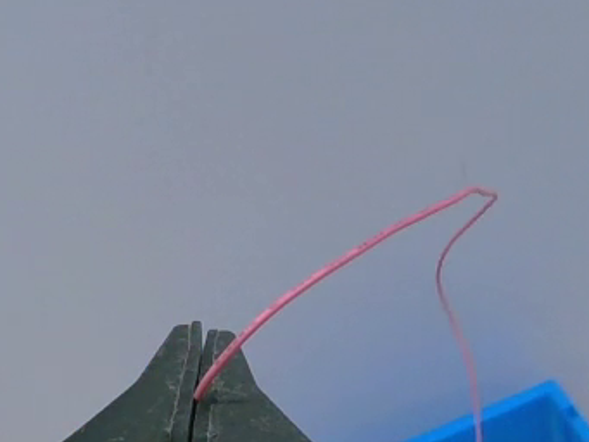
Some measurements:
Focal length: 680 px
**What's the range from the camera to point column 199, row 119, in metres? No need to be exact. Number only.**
0.42

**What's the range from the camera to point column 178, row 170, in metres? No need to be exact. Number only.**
0.43

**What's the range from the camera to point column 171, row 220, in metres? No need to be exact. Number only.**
0.45

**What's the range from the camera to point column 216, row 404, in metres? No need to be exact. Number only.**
0.09

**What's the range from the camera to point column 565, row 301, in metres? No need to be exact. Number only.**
0.55

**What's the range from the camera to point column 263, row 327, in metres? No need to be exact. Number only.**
0.52

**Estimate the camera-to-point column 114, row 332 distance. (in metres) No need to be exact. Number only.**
0.50

